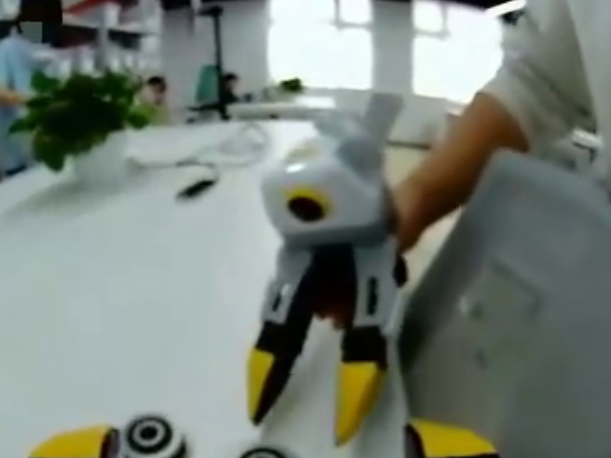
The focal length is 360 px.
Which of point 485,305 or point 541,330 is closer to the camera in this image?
point 541,330

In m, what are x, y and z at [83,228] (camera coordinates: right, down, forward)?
(-0.366, -0.008, 0.512)

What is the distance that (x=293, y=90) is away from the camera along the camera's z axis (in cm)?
404.3

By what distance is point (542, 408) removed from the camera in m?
0.16

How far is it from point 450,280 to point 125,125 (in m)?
0.73

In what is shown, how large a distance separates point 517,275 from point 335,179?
15.8 cm

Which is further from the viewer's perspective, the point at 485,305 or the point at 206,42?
the point at 206,42

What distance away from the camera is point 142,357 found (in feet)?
0.86

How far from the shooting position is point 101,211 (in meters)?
0.59

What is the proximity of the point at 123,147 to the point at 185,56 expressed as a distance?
15.554ft

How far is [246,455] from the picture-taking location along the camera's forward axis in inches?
6.82

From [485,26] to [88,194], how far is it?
5.76m

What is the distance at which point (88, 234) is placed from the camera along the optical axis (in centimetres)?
48.7

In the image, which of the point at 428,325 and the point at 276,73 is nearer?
the point at 428,325

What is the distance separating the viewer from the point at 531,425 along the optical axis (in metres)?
0.16

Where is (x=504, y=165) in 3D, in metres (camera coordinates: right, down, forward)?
(0.169, -0.056, 0.266)

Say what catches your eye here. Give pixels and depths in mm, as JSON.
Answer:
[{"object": "potted plant", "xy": [81, 111], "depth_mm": 620}]

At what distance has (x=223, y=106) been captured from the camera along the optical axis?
80.36 inches
